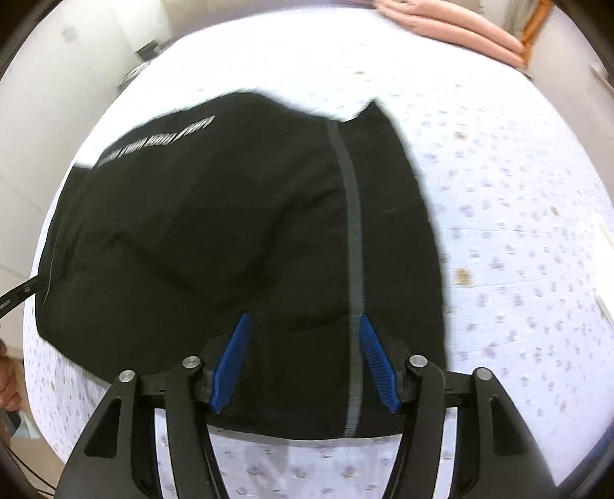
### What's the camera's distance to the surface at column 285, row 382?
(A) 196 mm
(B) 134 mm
(B)

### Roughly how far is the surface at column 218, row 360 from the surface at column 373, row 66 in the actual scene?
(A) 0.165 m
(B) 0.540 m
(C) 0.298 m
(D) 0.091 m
(B)

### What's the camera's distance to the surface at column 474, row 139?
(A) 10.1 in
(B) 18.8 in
(A)

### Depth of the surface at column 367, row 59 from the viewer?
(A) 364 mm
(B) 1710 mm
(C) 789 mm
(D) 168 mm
(A)

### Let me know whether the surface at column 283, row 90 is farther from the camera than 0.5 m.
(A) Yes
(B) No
(B)

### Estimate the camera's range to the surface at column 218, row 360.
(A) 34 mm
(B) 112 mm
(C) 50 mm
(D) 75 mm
(D)

